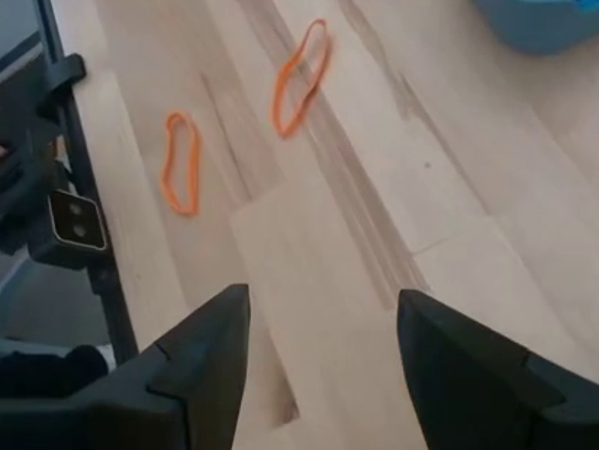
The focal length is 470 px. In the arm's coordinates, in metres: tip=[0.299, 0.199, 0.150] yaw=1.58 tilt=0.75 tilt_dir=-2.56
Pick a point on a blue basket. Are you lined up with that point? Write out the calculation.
Blue basket: at (540, 25)
Where the gripper would land, going straight down: (437, 327)
Error right in the image: about 0.064 m
Error up in the image: about 0.142 m
Image right, in the arm's axes = (cos(yaw), sin(yaw)) = (cos(1.58), sin(1.58)) = (-0.009, 1.000)
Image up, in the arm's axes = (-sin(yaw), cos(yaw)) = (-1.000, -0.009)
Move = error right * image right + error up * image up = 0.064 * (-0.009, 1.000) + 0.142 * (-1.000, -0.009) = (-0.143, 0.063) m
Target = tip + move = (0.299, 0.199) + (-0.143, 0.063) = (0.156, 0.262) m
Distance to move = sqrt((-0.143)^2 + 0.063^2) = 0.156 m
Lined up (within 0.02 m)? 0.156 >= 0.02, so no
